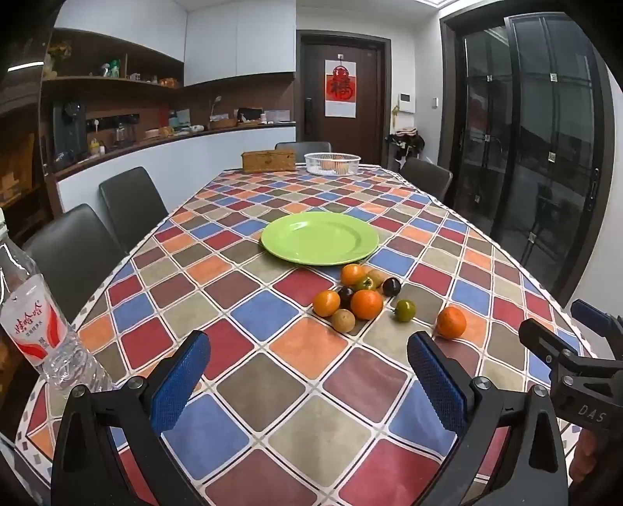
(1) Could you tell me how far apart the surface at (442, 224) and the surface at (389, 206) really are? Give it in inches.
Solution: 6.5 inches.
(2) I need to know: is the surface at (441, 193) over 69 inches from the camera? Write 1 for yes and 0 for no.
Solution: 0
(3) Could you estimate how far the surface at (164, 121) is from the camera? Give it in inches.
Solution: 69.0 inches.
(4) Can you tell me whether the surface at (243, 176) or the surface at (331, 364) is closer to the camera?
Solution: The surface at (331, 364).
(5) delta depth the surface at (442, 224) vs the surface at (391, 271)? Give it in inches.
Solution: 7.3 inches.
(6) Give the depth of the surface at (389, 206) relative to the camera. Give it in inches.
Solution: 25.8 inches.
